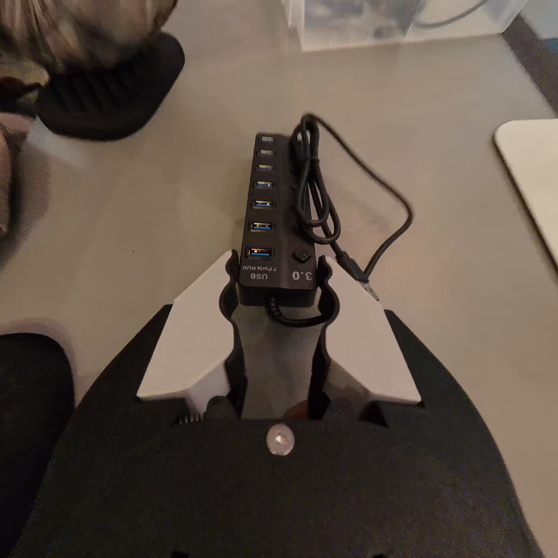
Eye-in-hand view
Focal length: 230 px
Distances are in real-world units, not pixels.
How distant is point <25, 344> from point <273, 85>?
13.7 inches.

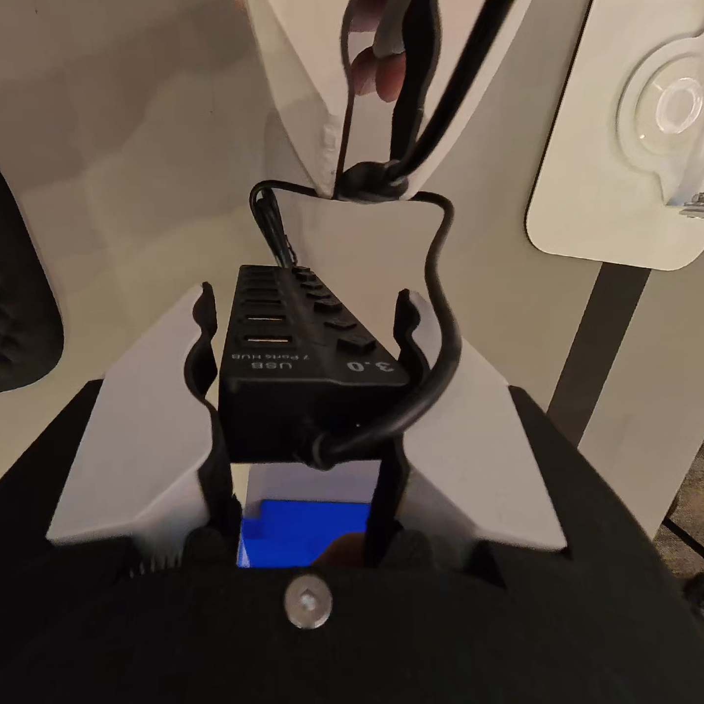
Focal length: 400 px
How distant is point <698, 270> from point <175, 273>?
17.3 inches.

